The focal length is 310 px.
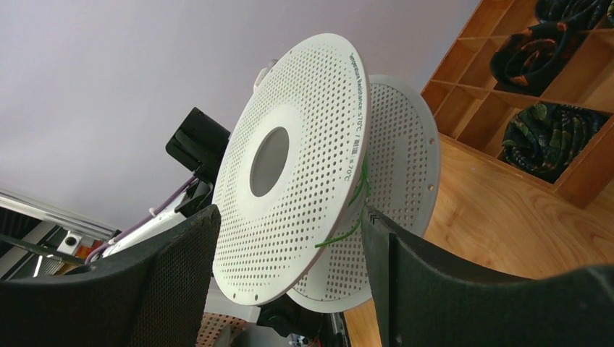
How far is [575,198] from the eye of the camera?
30.9 centimetres

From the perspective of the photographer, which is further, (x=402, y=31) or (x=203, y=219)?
(x=402, y=31)

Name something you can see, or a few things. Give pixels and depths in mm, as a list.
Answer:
- wooden tray (572,181): 301 mm

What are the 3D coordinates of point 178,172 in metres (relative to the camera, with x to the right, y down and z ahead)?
(-0.323, 0.002, 0.798)

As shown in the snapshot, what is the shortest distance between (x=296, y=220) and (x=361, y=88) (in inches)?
3.12

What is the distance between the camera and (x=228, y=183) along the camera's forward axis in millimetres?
279

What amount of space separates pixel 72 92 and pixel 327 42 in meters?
0.74

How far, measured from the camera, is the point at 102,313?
6.2cm

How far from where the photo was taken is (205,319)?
3.205ft

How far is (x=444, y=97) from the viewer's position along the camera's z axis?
0.58m

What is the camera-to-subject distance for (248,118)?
0.948 feet

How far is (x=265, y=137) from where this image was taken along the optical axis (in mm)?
248

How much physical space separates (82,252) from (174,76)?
1.900 feet

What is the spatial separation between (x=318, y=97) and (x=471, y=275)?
0.489 feet

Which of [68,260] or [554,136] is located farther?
[68,260]

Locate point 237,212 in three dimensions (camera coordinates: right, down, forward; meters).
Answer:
(-0.052, 0.032, 0.243)

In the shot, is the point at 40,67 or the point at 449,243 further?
the point at 40,67

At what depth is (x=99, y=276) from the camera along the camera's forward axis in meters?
0.06
